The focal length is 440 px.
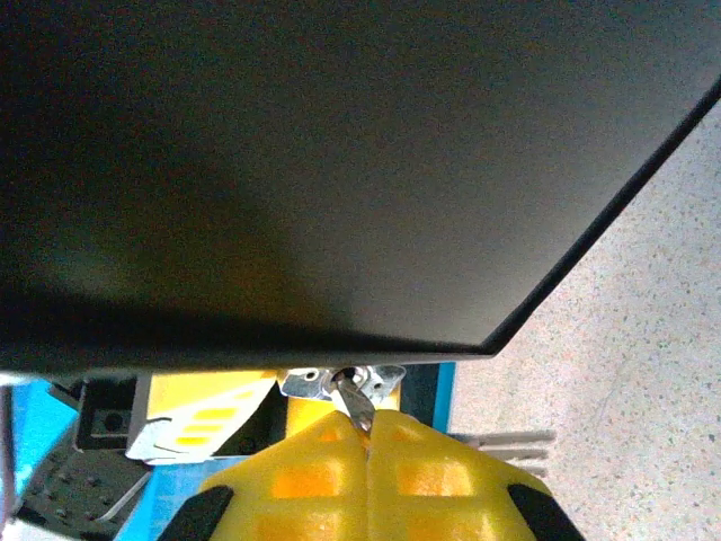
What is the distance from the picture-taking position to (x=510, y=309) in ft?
0.59

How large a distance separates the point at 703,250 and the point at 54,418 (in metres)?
0.79

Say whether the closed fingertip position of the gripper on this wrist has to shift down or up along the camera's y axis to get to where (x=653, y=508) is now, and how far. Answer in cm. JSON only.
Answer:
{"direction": "down", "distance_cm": 11.3}

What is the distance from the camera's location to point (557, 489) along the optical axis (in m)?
0.37

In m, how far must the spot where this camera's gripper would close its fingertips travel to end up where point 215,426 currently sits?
0.05

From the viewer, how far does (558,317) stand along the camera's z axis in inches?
15.94

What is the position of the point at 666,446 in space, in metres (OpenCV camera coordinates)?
(0.190, 0.107, 0.272)

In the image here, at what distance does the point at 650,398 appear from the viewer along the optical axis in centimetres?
28.9

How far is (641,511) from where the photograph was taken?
0.28m

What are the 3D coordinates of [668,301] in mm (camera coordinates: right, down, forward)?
(200, 17, 286)

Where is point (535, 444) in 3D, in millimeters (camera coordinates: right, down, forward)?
(162, 159, 410)

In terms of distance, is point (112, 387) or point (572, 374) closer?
point (112, 387)

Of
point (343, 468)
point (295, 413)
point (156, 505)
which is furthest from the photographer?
point (156, 505)

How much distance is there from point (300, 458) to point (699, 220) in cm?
30.5

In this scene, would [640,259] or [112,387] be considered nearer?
[112,387]

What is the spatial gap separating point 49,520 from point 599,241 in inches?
16.43

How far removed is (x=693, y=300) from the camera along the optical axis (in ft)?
0.88

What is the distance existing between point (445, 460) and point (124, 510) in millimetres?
244

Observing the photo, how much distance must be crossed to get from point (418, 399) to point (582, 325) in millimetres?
397

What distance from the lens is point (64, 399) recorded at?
0.730ft

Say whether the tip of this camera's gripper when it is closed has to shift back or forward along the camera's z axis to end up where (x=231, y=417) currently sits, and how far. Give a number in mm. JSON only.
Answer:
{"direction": "forward", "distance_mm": 26}

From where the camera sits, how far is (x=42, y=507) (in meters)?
0.23

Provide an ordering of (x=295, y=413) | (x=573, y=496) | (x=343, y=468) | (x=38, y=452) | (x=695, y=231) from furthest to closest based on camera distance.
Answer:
(x=38, y=452)
(x=573, y=496)
(x=695, y=231)
(x=295, y=413)
(x=343, y=468)

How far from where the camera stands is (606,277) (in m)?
0.35

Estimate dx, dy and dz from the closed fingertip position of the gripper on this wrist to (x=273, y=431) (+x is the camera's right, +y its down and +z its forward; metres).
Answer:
(-0.034, 0.022, 0.067)

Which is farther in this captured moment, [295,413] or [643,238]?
[643,238]
